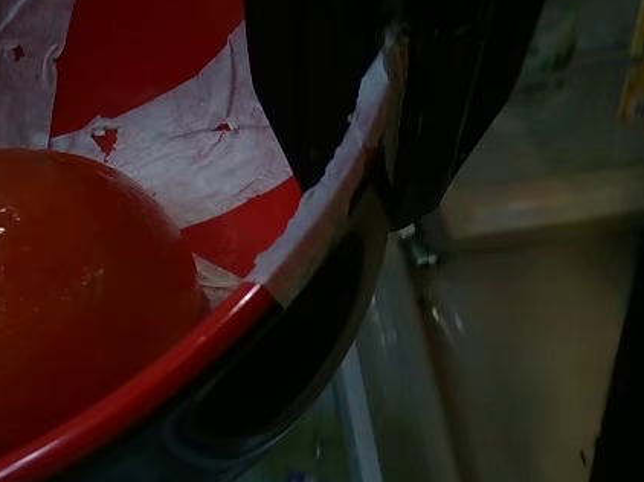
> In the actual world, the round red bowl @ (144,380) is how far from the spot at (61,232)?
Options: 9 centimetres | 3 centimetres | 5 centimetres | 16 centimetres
5 centimetres
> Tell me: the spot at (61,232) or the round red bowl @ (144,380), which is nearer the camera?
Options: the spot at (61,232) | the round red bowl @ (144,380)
the round red bowl @ (144,380)
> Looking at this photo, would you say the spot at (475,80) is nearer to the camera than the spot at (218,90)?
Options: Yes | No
Yes
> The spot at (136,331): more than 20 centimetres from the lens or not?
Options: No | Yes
No
